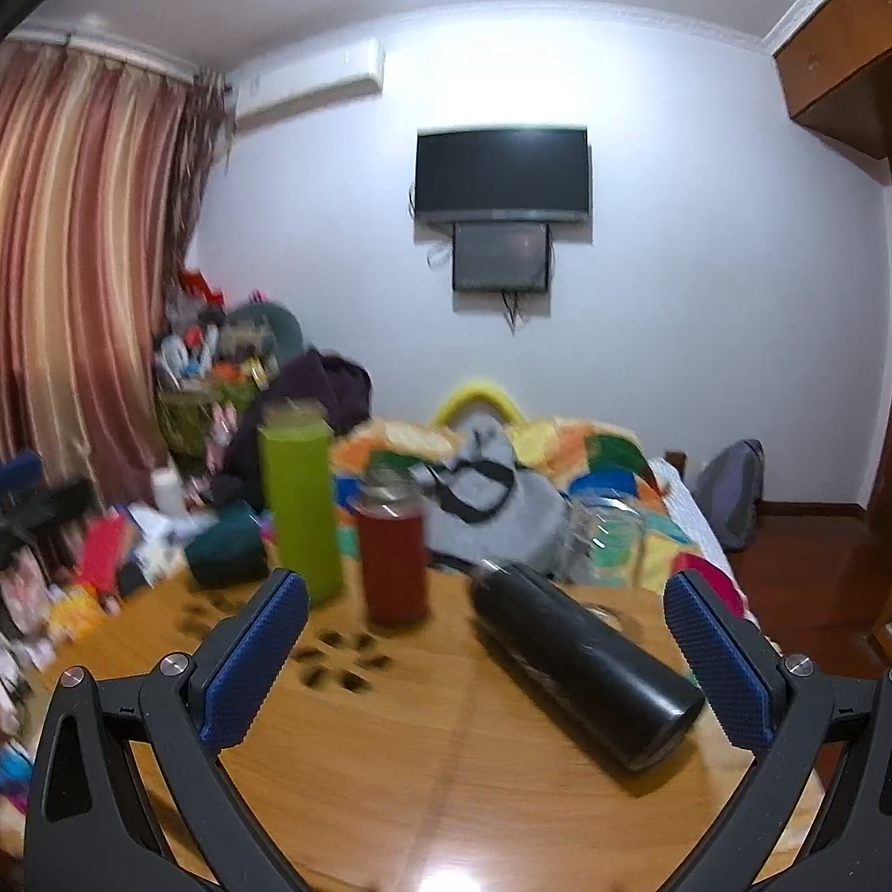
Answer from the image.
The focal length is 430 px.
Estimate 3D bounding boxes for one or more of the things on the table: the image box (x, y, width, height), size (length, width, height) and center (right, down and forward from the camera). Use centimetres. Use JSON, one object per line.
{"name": "black cylindrical bottle", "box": [470, 561, 235, 210], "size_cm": [19.2, 4.1, 6.3], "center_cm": [7.6, 14.7, 24.5]}

